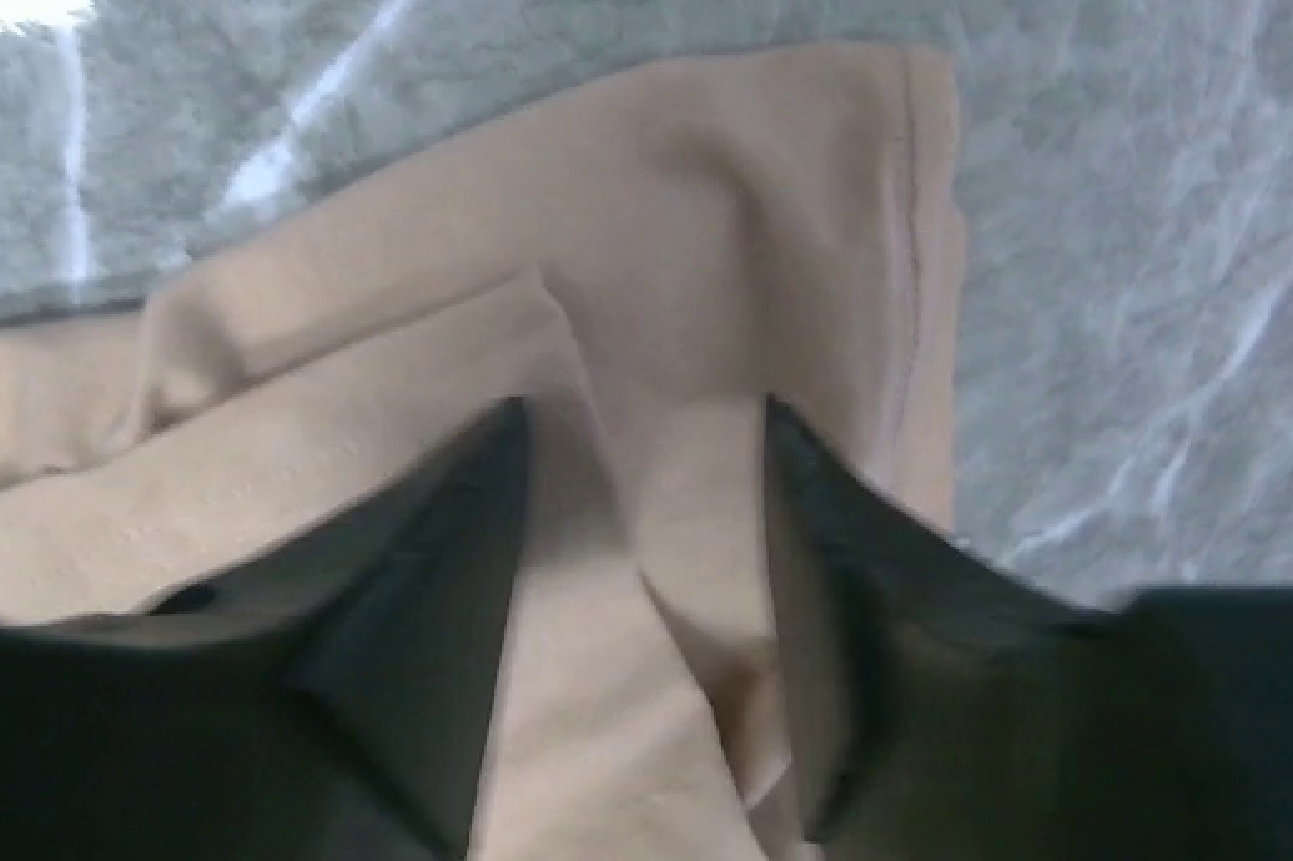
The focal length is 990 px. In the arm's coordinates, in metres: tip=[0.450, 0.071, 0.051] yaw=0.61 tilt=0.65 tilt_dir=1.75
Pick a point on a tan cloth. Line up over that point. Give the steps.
Tan cloth: pixel (670, 243)
Spot straight below the gripper: (608, 372)
Gap right in the picture ≈ 0.011 m
Gap up in the picture ≈ 0.021 m
Picture right, in the arm's axes = (cos(yaw), sin(yaw)) = (cos(0.61), sin(0.61)) = (0.820, 0.573)
Picture up, in the arm's axes = (-sin(yaw), cos(yaw)) = (-0.573, 0.820)
Move = gap right · picture right + gap up · picture up = 0.011 · (0.820, 0.573) + 0.021 · (-0.573, 0.820) = (-0.003, 0.024) m
Target = tip + move = (0.450, 0.071) + (-0.003, 0.024) = (0.447, 0.095) m
Distance to move = √((-0.003)² + 0.024²) = 0.024 m
Lined up before moving (within 0.02 m)? 0.024 ≥ 0.02, so no
